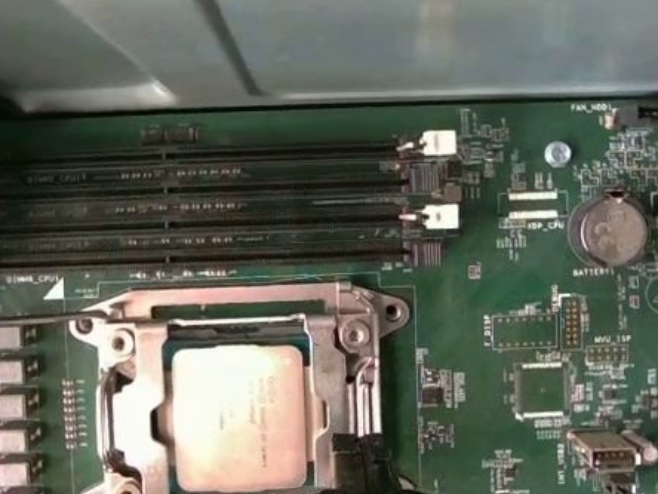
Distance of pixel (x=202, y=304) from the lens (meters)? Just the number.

0.178

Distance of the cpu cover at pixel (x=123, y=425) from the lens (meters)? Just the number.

0.173

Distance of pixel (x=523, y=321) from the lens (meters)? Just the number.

0.183

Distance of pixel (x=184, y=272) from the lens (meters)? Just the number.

0.178

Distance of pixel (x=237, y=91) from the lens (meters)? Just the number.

0.157

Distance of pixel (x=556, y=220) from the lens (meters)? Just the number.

0.182

